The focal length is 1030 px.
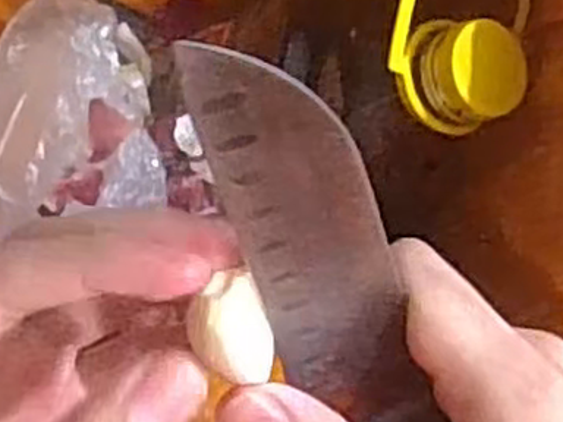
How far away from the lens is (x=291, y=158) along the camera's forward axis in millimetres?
203

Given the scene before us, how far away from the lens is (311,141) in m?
0.20

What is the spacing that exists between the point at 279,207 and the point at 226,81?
0.04m

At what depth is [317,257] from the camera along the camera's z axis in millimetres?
224

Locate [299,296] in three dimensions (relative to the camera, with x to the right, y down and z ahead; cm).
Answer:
(0.4, 1.9, 23.1)

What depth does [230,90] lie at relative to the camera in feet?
0.62

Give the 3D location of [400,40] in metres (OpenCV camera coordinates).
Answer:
(0.060, -0.086, 0.518)

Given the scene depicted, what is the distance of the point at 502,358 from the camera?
234 mm

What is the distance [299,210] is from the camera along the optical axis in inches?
8.39

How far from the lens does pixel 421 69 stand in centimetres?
52.0

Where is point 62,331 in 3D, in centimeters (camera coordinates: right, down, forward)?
(-5.4, 2.9, 25.5)

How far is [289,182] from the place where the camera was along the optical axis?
8.19 inches

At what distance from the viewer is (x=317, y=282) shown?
229 mm
